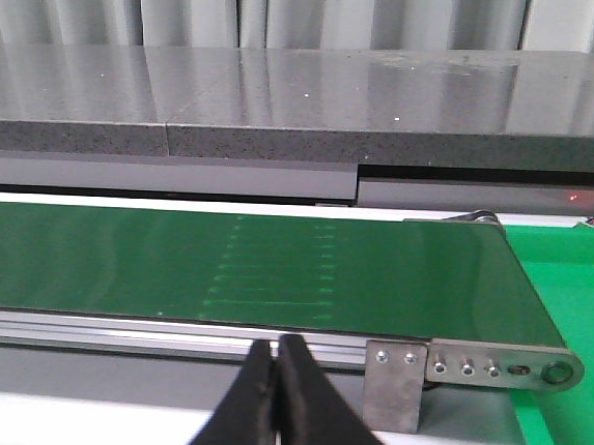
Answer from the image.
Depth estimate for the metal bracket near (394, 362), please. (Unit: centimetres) About 29.6 centimetres from the camera.
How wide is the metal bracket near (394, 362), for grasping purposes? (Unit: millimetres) 33 millimetres
